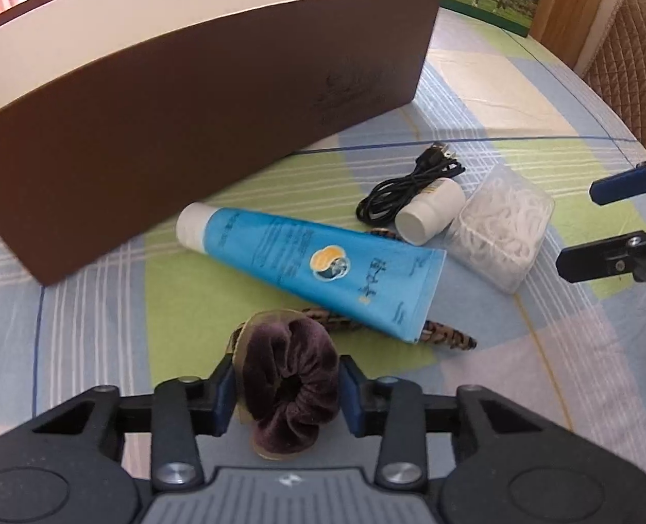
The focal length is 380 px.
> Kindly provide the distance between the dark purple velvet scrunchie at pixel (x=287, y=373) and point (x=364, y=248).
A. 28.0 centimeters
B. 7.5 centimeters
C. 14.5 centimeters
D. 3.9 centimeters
B
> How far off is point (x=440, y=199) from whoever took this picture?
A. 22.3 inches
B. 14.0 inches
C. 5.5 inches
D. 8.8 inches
D
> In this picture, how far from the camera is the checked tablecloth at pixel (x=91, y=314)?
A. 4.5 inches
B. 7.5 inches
B
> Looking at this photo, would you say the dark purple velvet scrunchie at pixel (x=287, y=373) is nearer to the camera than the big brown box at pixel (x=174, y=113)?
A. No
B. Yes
B
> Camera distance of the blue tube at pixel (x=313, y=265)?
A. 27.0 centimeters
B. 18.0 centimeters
B
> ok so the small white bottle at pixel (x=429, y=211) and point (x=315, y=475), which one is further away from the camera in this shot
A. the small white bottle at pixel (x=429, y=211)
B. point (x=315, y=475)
A
